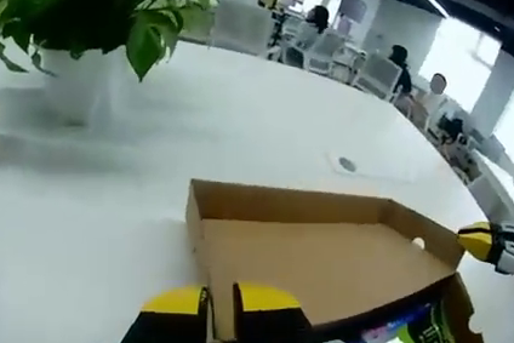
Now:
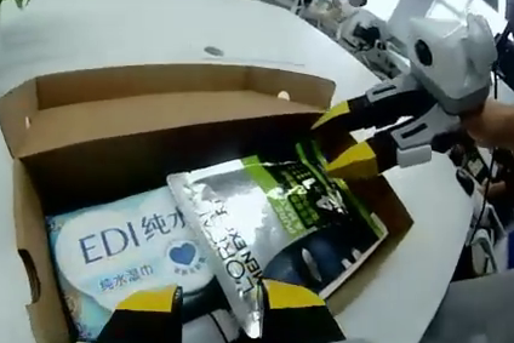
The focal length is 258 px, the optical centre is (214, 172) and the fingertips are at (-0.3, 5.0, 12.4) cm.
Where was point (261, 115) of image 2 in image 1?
[417, 289]
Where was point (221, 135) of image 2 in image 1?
[386, 306]
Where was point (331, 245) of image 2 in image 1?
out of view
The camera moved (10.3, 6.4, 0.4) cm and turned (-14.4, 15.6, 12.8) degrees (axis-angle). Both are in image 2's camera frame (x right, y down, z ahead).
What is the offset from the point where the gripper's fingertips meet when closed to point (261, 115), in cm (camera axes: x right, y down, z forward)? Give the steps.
In image 1: (417, 289)
Lens distortion: too large to triangulate
Estimated depth ≈ 21.4 cm
Right of the camera ≈ 4.0 cm
Down from the camera ≈ -4.9 cm
Offset = (right, down, depth) − fingertips = (4.0, -4.9, 21.4) − (-0.3, 5.0, 12.4) = (4.3, -9.9, 9.0) cm
Would the fingertips close on that exact spot? no
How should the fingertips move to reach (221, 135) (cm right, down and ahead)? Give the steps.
In image 1: (386, 306)
Lens distortion: too large to triangulate
Estimated depth ≈ 20.4 cm
Right of the camera = (x − centre x) × depth / focal length = (221 − 214) × 20.4 / 258 = 0.6 cm
Down from the camera = (y − centre y) × depth / focal length = (135 − 172) × 20.4 / 258 = -2.9 cm
Offset = (right, down, depth) − fingertips = (0.6, -2.9, 20.4) − (-0.3, 5.0, 12.4) = (0.9, -7.9, 8.0) cm
Would the fingertips close on that exact spot? no
